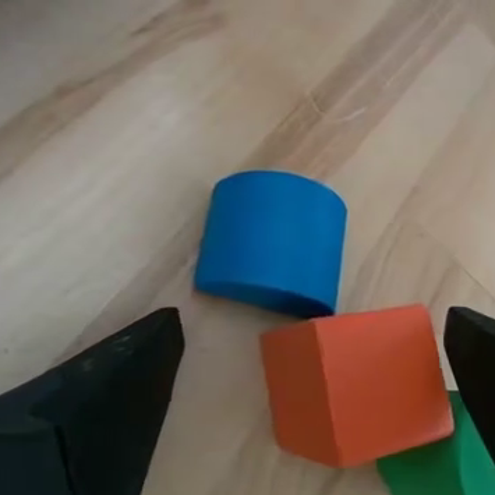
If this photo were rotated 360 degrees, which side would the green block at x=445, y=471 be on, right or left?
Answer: right
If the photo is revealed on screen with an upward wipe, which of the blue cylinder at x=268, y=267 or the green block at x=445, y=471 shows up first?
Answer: the green block
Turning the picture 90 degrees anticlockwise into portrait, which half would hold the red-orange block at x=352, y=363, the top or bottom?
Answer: top
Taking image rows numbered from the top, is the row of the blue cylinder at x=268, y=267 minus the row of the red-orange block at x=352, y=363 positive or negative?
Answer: negative
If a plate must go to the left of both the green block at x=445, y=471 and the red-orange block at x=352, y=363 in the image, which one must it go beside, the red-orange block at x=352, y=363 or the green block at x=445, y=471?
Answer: the red-orange block
